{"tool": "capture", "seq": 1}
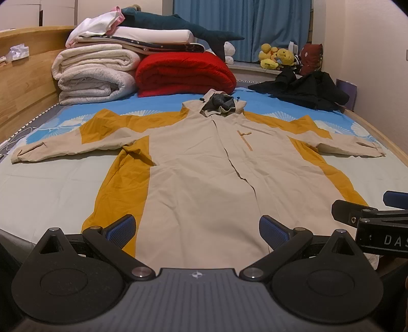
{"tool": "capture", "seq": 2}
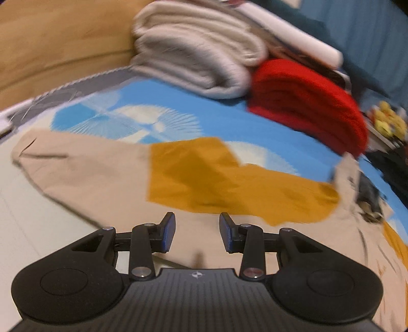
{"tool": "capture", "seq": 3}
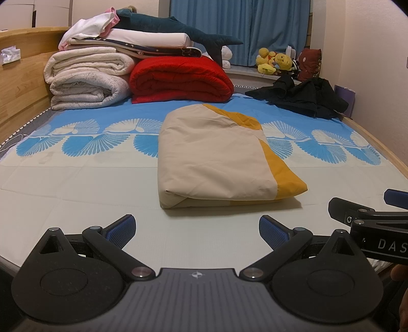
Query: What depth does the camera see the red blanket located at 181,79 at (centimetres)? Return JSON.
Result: {"estimate_cm": 92.4}
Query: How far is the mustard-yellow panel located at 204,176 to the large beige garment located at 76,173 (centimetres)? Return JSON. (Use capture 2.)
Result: {"estimate_cm": 22.4}
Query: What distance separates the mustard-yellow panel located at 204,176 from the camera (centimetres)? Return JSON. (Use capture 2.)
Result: {"estimate_cm": 30.4}
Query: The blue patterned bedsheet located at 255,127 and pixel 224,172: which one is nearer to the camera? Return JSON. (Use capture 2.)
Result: {"estimate": "pixel 224,172"}
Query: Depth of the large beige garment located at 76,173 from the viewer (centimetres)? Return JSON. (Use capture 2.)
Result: {"estimate_cm": 28.5}
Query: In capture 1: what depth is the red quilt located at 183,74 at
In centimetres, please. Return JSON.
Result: {"estimate_cm": 95.7}
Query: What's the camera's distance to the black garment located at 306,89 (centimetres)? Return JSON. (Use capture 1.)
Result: {"estimate_cm": 102.8}
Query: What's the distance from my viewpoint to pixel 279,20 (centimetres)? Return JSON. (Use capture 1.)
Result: {"estimate_cm": 160.1}
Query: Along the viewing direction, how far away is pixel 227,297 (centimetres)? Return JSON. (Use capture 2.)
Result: {"estimate_cm": 4.8}
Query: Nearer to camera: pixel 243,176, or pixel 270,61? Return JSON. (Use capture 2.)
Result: {"estimate": "pixel 243,176"}
